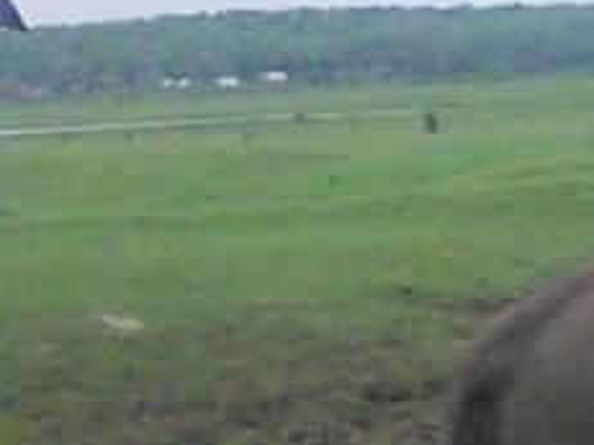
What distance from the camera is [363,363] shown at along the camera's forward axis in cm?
1706

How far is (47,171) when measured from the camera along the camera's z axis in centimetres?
4589

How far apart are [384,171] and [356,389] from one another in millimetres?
25062

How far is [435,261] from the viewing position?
24113mm

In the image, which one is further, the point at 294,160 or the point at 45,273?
the point at 294,160

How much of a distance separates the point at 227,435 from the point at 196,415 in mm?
731

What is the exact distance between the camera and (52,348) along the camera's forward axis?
1795 cm

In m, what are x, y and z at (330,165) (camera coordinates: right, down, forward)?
(0.51, -0.86, 43.16)

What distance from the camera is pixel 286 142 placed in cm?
5369

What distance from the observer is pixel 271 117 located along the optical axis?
7790 centimetres

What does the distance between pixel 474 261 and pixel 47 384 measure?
27.7 feet

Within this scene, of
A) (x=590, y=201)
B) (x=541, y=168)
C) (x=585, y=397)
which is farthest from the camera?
(x=541, y=168)

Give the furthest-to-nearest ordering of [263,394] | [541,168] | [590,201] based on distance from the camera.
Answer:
[541,168] → [590,201] → [263,394]

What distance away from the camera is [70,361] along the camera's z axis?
17207mm

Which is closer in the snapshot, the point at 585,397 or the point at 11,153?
the point at 585,397

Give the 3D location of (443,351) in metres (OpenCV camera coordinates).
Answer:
(0.91, 0.80, 17.64)

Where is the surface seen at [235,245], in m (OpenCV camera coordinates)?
(-0.60, 0.23, 27.66)

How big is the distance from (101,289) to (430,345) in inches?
201

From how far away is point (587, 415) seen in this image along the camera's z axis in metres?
7.97

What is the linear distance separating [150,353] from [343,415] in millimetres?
3125

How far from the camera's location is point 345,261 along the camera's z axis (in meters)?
24.6

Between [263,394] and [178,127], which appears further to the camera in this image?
[178,127]

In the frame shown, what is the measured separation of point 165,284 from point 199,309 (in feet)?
8.02
